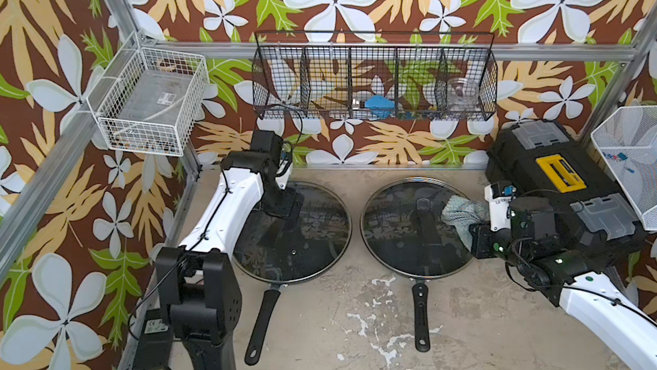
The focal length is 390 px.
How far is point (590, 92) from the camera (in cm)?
106.8
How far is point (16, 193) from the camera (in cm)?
61.4
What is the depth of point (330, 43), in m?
0.94
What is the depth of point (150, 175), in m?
1.03
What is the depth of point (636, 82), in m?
0.99
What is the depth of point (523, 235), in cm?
64.3
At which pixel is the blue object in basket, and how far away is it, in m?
(381, 105), 0.962 m
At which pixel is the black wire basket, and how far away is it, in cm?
(350, 75), 99.7 cm
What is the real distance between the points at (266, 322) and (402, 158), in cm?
67.0
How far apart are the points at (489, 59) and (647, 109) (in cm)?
40.3
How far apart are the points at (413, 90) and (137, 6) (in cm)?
67.0
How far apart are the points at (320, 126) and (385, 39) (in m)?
0.32
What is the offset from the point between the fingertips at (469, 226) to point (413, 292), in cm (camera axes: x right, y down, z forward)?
-11.6, 15.1, 4.0
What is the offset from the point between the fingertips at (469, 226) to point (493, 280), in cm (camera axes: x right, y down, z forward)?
9.9, 14.3, 14.2
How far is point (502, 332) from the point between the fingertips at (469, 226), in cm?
27.4
